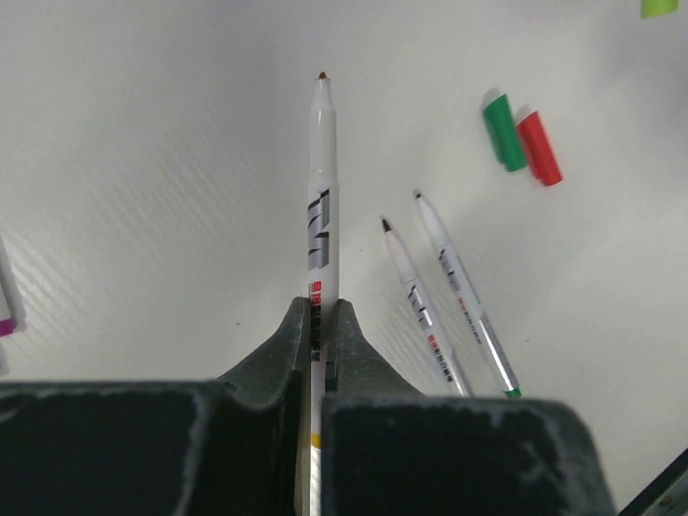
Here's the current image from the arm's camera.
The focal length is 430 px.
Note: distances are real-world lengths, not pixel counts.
The distance of point (124, 184) from point (624, 79) is about 0.29 metres.
Point (495, 174) and point (653, 144) sit about 0.11 metres from each other.
Judging by eye, point (611, 325) is 0.26 metres from the camera.
In this image, the depth of point (124, 184) is roughly 0.21 metres.
